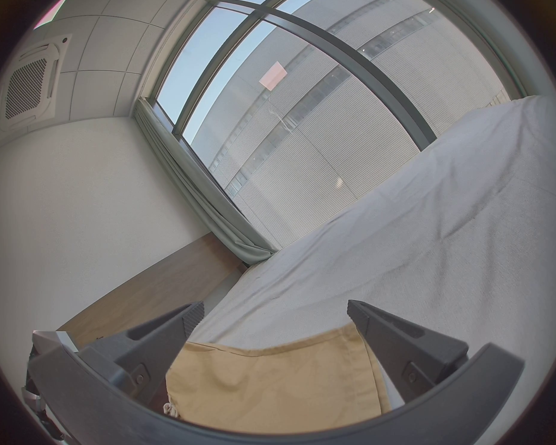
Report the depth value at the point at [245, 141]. It's roughly 1144mm from the lens.
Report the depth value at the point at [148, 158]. It's roughly 1284mm from the lens.
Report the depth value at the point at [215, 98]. It's roughly 1115mm from the lens.
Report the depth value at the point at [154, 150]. It's roughly 1284mm from the lens.
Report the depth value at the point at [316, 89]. It's roughly 831mm from the lens.
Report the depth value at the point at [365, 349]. It's roughly 147mm from the lens.
